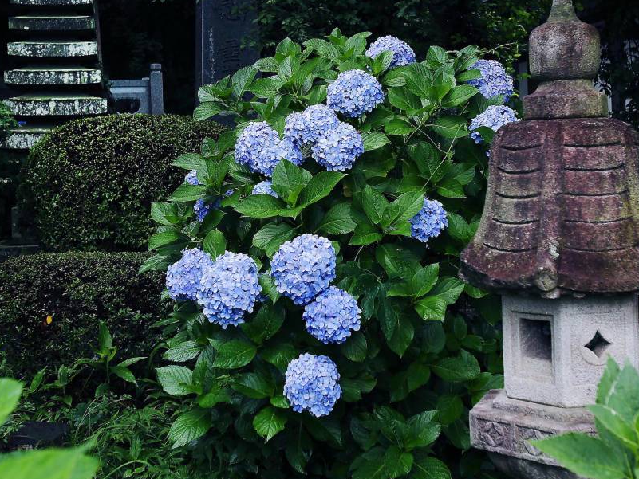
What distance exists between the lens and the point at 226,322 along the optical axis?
104 inches

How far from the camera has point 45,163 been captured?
6074 mm

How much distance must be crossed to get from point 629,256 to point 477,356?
0.98m

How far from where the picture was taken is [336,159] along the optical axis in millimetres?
2755

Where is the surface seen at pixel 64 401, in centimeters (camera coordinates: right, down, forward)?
(-122, 77, 408)

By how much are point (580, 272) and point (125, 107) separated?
8.57m

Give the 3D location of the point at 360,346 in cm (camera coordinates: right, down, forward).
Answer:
(13, 34, 270)

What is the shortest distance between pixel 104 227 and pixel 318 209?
338 cm

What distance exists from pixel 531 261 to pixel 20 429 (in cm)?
227

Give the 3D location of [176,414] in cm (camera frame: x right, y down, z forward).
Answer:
(-57, 69, 339)

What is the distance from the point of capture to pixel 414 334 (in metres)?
2.85

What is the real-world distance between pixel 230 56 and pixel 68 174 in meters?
3.50

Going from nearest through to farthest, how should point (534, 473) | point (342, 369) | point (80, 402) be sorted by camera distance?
point (534, 473)
point (342, 369)
point (80, 402)

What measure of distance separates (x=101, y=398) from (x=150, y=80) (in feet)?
21.1

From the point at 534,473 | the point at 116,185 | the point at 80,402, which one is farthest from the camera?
the point at 116,185

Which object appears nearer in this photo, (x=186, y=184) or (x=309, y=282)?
(x=309, y=282)

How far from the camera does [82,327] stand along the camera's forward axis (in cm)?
434

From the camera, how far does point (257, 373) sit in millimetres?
2757

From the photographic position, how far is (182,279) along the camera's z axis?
9.18ft

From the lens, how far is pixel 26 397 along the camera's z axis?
408 centimetres

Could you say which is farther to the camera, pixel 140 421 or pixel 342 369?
pixel 140 421

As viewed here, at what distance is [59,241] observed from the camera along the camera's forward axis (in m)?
5.92

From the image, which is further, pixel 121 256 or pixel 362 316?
pixel 121 256
